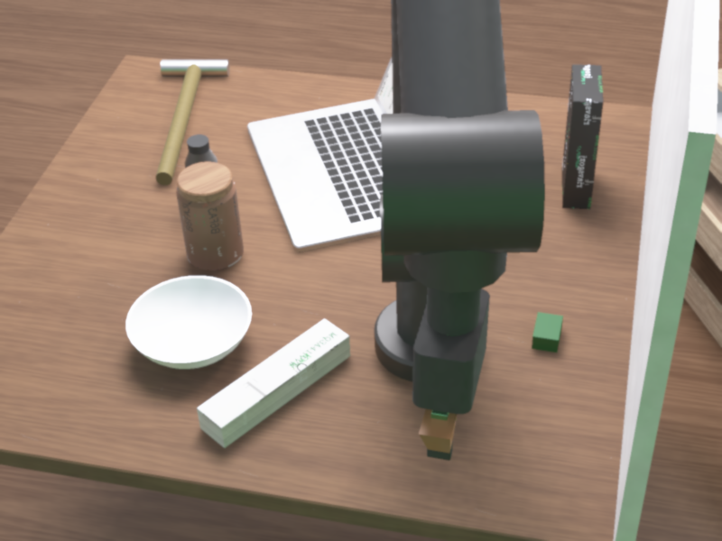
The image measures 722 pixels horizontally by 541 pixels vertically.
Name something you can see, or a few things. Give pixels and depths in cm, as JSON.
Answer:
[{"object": "hammer", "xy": [184, 106], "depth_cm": 188.8}, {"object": "block", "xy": [547, 332], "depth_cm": 149.4}]

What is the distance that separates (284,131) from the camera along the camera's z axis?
6.077 ft

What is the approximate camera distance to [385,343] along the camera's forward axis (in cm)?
147.0

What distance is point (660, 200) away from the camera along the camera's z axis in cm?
122.3

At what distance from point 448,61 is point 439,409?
0.274 m

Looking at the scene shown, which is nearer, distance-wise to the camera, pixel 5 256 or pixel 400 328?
pixel 400 328

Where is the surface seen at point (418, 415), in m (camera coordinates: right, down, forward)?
(0.068, 0.171, 1.429)

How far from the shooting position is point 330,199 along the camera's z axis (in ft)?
5.649

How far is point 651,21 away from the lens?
346.1 cm

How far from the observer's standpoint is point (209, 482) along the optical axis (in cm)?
136.3

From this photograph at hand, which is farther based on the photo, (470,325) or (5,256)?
(5,256)

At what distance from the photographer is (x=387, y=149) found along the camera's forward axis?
0.818m

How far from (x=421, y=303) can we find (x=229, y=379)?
0.850ft

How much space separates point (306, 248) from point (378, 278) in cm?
11.3

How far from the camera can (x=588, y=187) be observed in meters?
1.679

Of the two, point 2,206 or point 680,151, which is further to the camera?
point 2,206

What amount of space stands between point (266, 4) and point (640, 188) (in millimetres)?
2096

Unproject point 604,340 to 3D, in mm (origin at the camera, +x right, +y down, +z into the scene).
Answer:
(304, 87, 1511)
